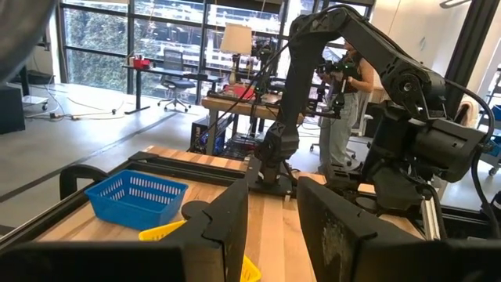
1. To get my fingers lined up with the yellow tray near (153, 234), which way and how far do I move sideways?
15.7 cm to the left
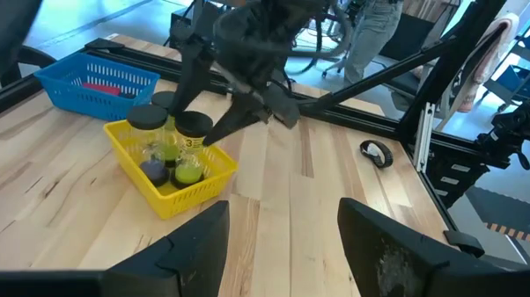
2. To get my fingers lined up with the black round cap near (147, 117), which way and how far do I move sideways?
14.1 cm to the left
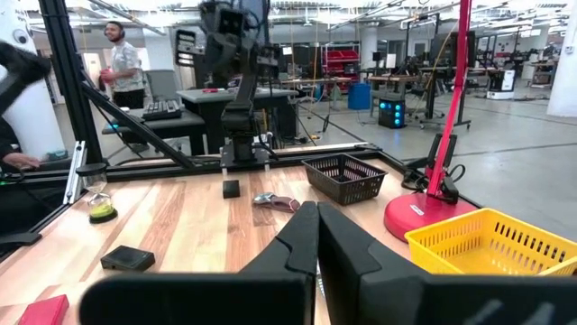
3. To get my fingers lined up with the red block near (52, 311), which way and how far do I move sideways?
26.2 cm to the left
